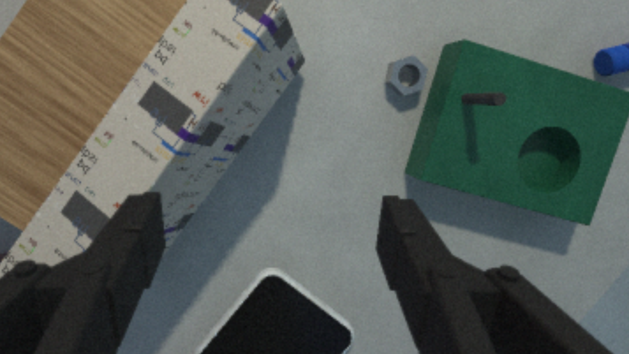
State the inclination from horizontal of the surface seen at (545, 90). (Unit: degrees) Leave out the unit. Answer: 0
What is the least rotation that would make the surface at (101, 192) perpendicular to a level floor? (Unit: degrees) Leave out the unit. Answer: 73
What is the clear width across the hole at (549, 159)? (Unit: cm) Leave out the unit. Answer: 3.7
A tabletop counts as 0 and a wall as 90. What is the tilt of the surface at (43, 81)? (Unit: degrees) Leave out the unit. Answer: 0
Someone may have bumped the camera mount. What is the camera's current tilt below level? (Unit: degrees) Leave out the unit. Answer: 76
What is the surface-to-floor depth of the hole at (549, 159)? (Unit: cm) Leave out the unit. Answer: 1.5
